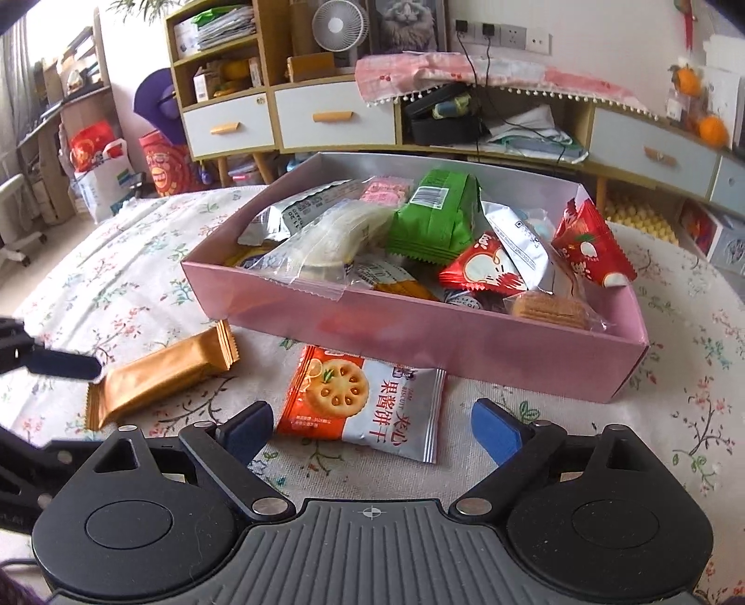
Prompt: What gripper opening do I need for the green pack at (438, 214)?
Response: About 4.6 centimetres across.

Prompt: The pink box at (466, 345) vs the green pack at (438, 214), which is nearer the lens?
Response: It's the pink box.

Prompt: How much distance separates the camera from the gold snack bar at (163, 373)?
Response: 16.0 centimetres from the camera.

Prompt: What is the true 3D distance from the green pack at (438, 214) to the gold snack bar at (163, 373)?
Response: approx 18.3 centimetres

